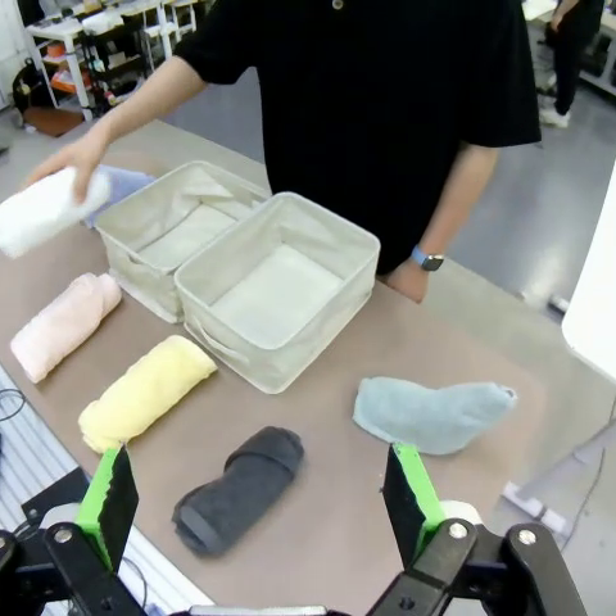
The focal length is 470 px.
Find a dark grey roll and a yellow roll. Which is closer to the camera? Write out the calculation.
Dark grey roll: pixel (236, 488), depth ≈ 56.9 cm
Yellow roll: pixel (146, 392), depth ≈ 66.5 cm
Comparison: 56.9 < 66.5
Answer: dark grey roll
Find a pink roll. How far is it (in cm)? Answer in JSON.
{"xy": [62, 325], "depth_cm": 75.0}
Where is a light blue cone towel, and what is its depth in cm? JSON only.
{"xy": [431, 413], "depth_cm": 57.7}
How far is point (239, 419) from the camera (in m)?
0.71
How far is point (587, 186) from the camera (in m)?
2.46
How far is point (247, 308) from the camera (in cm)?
82.8
